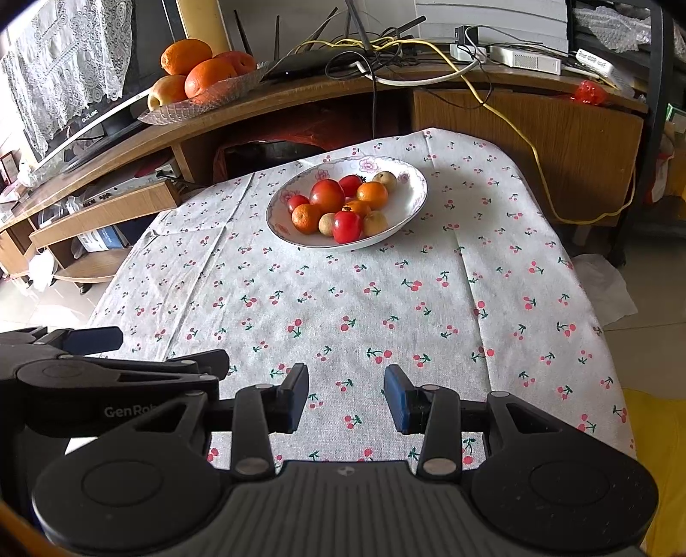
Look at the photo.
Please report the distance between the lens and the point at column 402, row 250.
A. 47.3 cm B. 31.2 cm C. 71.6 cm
B
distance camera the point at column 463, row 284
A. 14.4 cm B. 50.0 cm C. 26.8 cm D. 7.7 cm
C
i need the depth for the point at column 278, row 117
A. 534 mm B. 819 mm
A
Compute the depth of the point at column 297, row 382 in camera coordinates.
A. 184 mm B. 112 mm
B
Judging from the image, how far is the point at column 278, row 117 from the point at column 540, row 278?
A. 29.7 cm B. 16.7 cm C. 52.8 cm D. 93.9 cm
C
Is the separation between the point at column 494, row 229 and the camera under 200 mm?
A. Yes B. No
B
